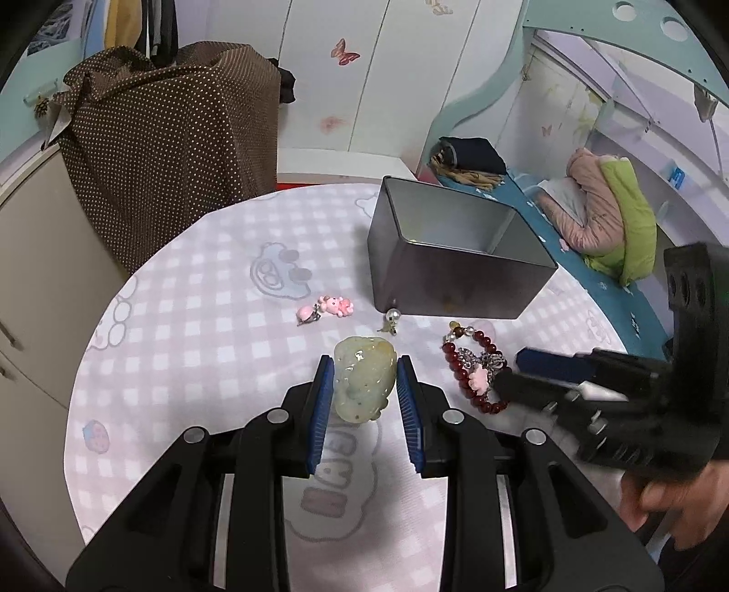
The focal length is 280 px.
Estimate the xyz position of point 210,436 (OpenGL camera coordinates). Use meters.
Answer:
(-0.046, -0.042, -0.066)

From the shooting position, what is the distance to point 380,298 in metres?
0.21

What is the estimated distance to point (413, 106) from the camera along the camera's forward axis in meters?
1.10

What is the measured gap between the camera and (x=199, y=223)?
0.774 feet

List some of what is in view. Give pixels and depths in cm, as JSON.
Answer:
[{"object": "round checked tablecloth", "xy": [192, 318], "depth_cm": 17.2}, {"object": "pale green jade pendant", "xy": [364, 381], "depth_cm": 12.1}, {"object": "small pearl earring", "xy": [392, 318], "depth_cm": 20.1}, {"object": "pink charm", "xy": [344, 307], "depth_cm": 20.3}, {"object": "grey metal box", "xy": [455, 265], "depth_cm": 17.8}]

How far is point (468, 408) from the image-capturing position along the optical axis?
0.17 meters

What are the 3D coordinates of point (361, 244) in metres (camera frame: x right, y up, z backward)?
(-0.004, 0.046, -0.261)

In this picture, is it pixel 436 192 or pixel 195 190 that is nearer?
pixel 436 192

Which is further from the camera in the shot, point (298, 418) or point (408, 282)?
point (408, 282)

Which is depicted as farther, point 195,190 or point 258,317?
point 195,190

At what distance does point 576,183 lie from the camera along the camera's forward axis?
1.03 meters

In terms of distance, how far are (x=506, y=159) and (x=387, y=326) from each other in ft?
5.32

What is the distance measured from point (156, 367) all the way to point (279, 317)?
96 millimetres

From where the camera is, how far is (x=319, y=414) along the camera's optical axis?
8.4 cm

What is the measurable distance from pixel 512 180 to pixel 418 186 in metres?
1.53

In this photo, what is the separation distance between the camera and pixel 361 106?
1.07 meters

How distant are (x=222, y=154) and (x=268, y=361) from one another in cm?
48.2

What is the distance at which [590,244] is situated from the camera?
0.93m
